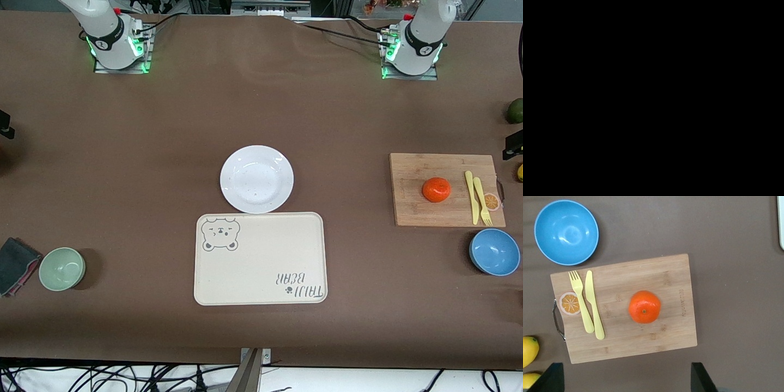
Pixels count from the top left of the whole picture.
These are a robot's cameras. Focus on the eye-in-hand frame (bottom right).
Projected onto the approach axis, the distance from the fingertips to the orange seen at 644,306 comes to 302 mm.
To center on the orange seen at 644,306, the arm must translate right.
